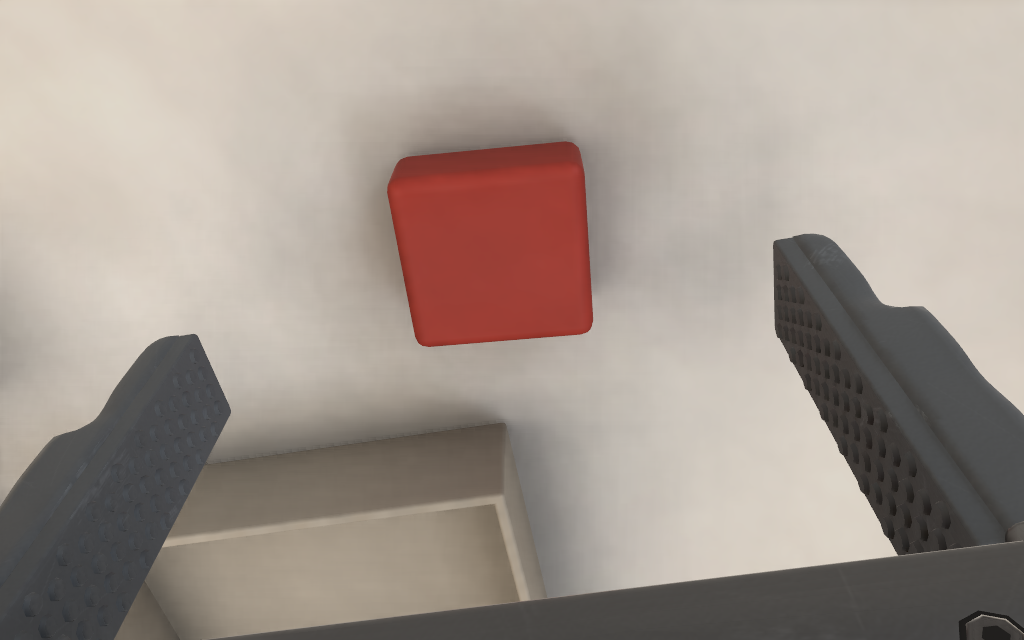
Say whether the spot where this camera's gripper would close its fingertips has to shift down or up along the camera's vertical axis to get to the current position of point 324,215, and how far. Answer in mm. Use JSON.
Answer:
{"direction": "up", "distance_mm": 26}

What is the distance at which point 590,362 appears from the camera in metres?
0.198

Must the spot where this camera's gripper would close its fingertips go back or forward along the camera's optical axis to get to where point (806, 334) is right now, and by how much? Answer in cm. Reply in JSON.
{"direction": "back", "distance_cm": 2.5}

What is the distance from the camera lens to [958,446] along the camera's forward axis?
90 mm

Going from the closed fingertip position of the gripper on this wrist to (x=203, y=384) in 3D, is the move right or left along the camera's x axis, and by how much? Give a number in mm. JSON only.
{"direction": "left", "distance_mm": 55}

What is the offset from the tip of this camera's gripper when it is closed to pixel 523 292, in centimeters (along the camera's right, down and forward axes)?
(0.8, -0.8, 1.3)

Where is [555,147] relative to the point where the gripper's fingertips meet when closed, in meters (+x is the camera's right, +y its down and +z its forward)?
(0.014, -0.038, 0.009)

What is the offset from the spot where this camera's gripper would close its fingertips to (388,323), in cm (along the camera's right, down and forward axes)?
(-2.5, -0.1, 3.8)

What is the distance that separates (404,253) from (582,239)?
0.121 feet

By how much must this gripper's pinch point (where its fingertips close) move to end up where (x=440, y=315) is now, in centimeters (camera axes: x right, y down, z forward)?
(-1.0, -0.3, 1.6)

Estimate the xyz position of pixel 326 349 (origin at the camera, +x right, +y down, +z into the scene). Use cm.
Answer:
(-4.6, 0.7, 19.7)

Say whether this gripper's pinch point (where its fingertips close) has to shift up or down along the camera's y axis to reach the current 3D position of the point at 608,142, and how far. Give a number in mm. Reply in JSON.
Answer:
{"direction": "up", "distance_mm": 40}

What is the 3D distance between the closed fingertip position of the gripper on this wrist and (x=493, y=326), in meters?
0.018

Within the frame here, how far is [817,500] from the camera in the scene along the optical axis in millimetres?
221

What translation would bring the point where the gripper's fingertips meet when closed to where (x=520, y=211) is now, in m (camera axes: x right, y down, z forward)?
(0.007, -0.024, 0.004)

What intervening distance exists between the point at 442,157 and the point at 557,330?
44 mm

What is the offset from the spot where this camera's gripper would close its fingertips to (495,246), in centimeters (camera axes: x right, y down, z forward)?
(0.2, -1.7, 0.8)

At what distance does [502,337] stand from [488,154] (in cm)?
4.0

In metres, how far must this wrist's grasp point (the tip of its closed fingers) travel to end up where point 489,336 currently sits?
0.019

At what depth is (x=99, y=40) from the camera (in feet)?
0.524
